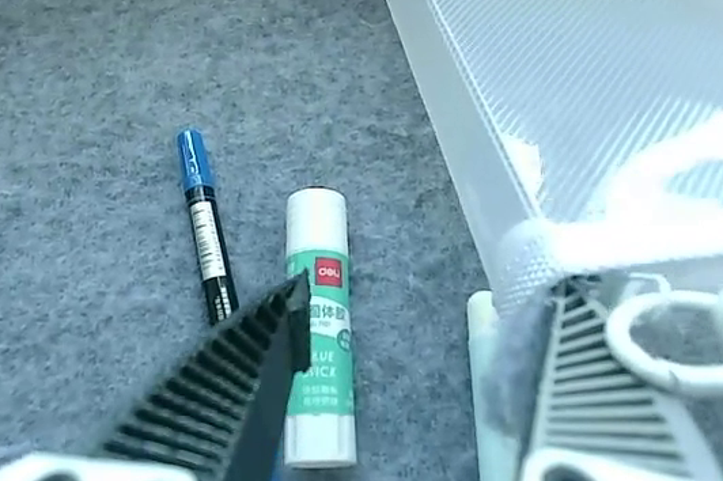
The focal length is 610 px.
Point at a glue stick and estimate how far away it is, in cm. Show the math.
Position in the image: (321, 423)
Edges: (320, 188), (320, 468)
Size in pixels = 468 - 188 = 280 px
Real size ≈ 8.5 cm
Distance = focal length · real size / size in pixels = 610 · 8.5 / 280 = 18.5 cm
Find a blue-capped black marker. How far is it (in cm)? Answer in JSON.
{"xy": [197, 181], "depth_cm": 22.6}
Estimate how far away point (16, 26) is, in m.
0.28
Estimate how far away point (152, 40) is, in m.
0.27
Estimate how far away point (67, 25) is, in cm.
27.9
